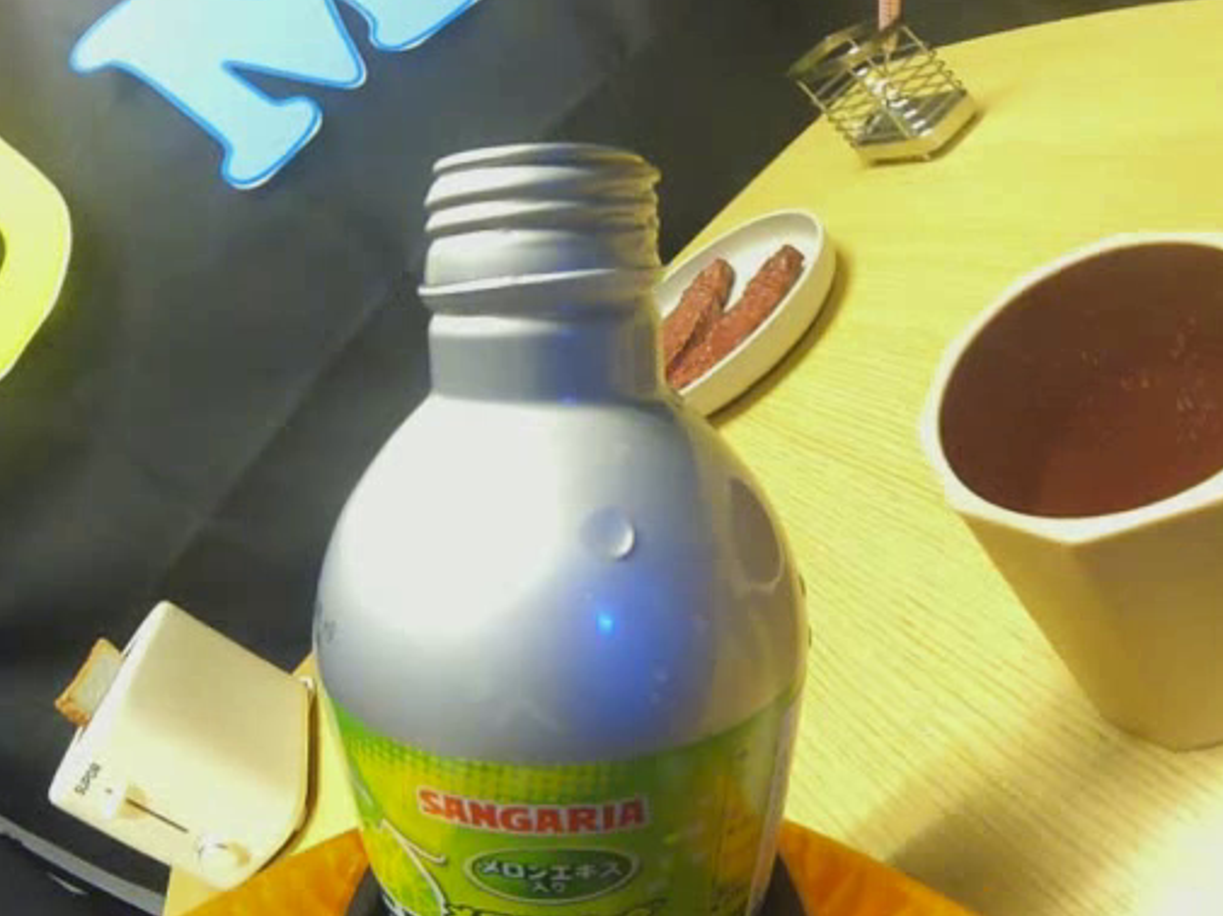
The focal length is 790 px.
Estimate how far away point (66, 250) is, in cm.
58.5
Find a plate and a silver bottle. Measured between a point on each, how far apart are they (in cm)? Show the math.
Plate: at (788, 226), depth ~ 51.3 cm
Silver bottle: at (563, 597), depth ~ 7.9 cm
Difference in the image plane ~ 28.4 cm
Depth difference = 51.3 - 7.9 = 43.4 cm
Distance = sqrt(difference in the image plane**2 + depth difference**2) = sqrt(28.4**2 + 43.4**2) = 51.9 cm
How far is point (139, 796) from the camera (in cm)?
40.0
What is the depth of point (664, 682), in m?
0.080
